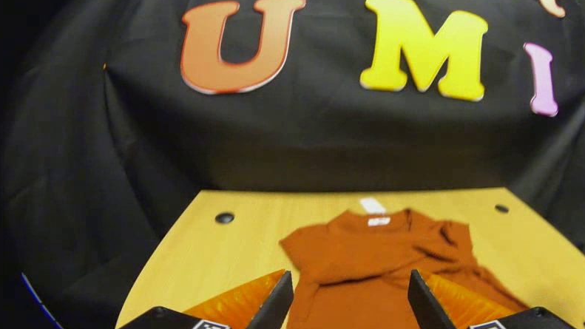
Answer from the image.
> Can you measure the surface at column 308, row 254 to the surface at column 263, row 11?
distance from the surface at column 308, row 254 to the surface at column 263, row 11 is roughly 27.2 inches
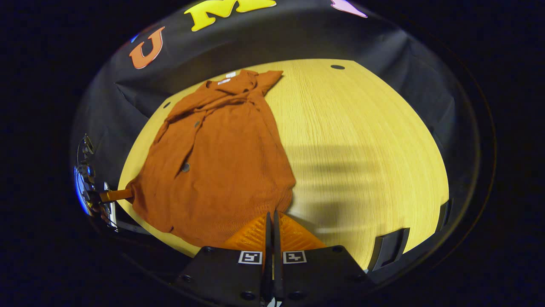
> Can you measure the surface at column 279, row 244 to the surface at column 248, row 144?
distance from the surface at column 279, row 244 to the surface at column 248, row 144 is roughly 7.3 inches
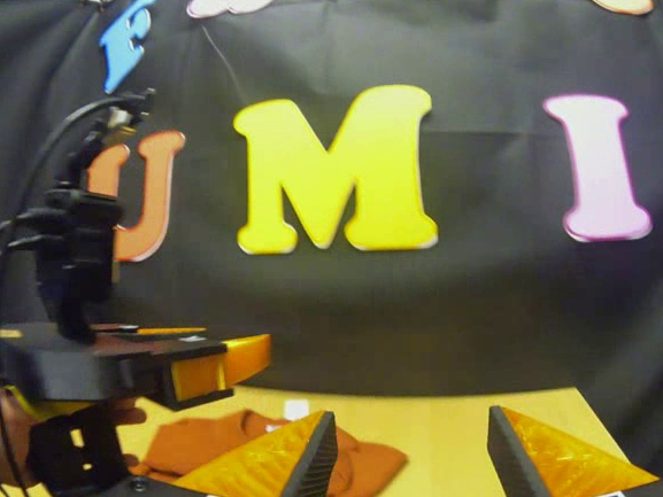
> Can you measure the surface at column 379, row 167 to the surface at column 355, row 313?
distance from the surface at column 379, row 167 to the surface at column 355, row 313 is roughly 11.3 inches
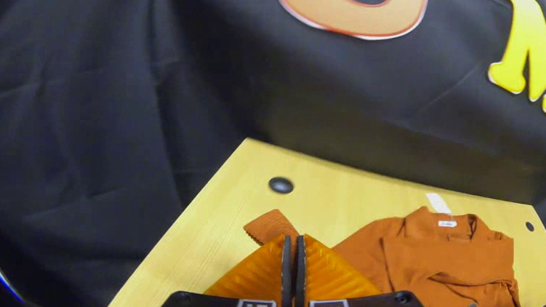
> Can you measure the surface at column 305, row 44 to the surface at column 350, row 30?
distance from the surface at column 305, row 44 to the surface at column 350, row 30 is roughly 3.8 inches
